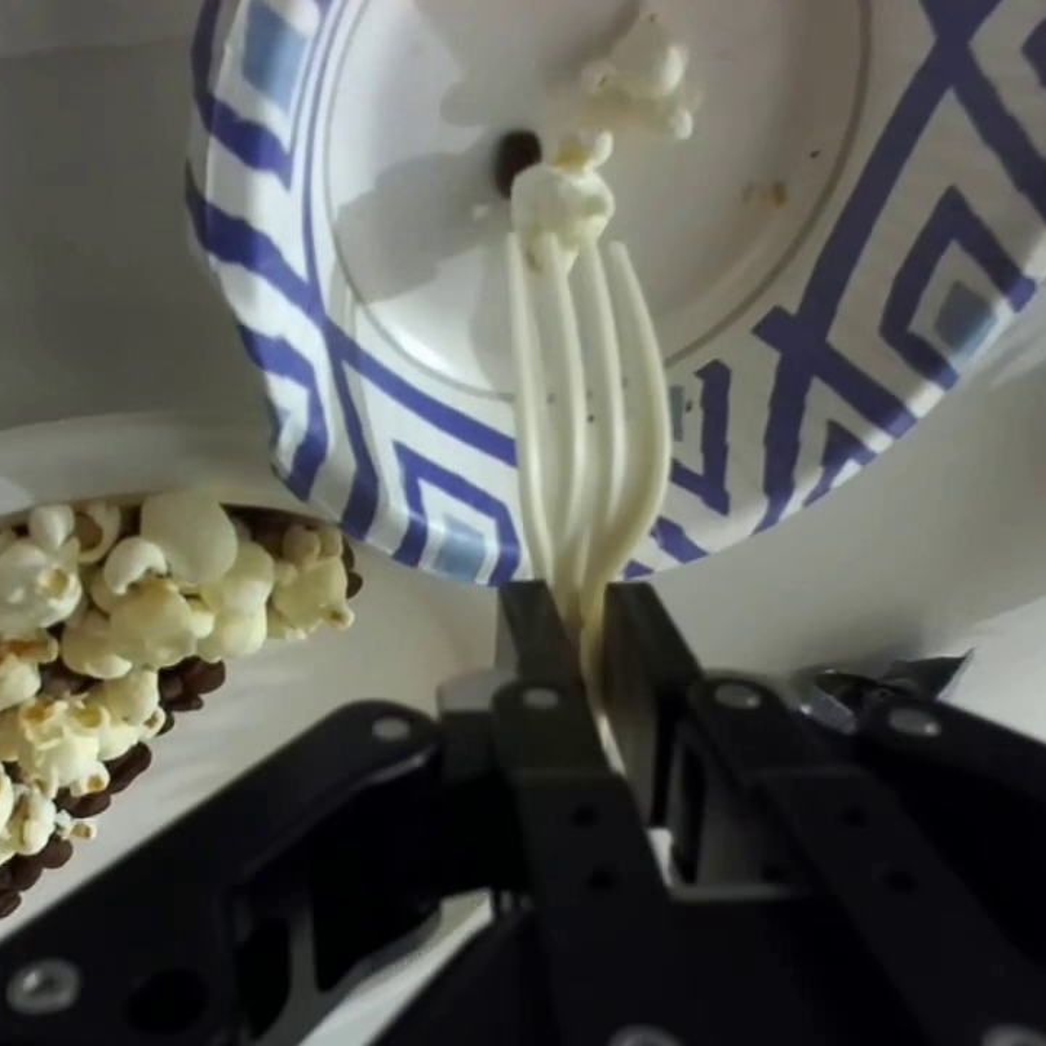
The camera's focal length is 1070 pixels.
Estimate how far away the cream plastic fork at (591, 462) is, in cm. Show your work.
Real span ≈ 2.4 cm
Edge pixels: (518, 466), (669, 458)
Span in pixels = √((669 - 518)² + (466 - 458)²) = 151 px
Depth = focal length × real span / span in pixels = 1070 × 2.4 / 151 = 17.0 cm
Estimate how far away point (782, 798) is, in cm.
10.0
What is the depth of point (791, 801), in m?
0.100
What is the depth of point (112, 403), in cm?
19.0
